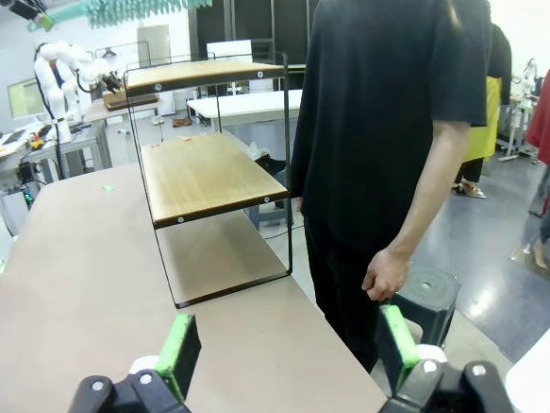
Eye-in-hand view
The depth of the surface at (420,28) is 18 in.
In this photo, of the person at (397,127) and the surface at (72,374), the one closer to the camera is the surface at (72,374).
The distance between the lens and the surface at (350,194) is 26 in.
